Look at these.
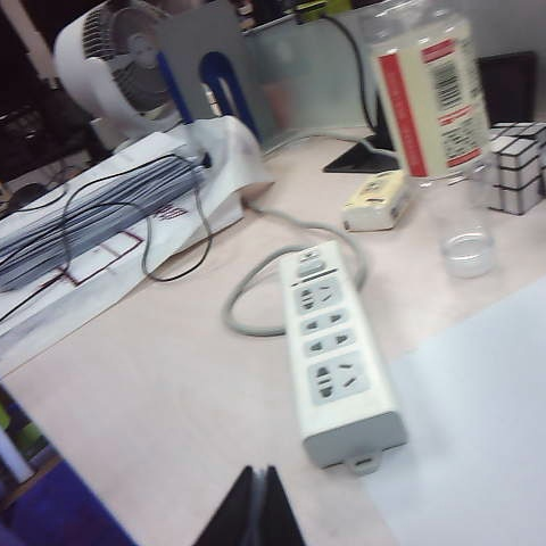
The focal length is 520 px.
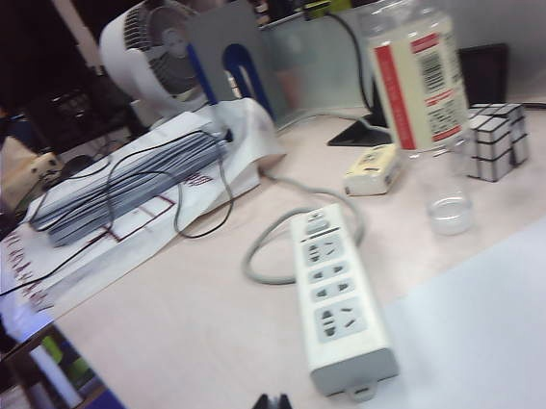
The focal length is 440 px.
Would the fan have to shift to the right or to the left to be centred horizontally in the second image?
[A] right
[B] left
[A]
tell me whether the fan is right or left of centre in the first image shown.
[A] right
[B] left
[B]
